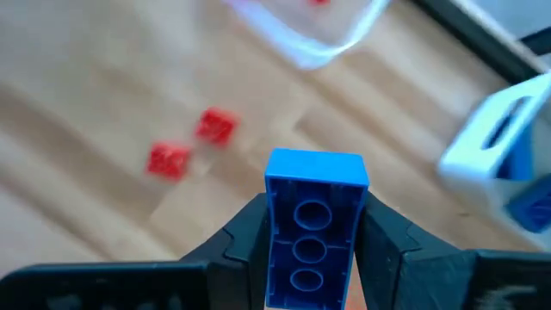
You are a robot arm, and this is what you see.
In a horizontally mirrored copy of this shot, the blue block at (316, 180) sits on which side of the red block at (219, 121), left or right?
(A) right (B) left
(B)
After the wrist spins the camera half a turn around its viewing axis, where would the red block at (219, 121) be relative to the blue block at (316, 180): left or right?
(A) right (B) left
(A)
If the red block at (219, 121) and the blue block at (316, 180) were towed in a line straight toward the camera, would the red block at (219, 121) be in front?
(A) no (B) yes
(A)
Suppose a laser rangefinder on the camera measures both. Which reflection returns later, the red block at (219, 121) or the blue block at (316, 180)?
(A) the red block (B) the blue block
(A)
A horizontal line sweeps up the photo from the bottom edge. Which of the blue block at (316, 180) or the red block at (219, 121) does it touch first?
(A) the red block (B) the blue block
(B)
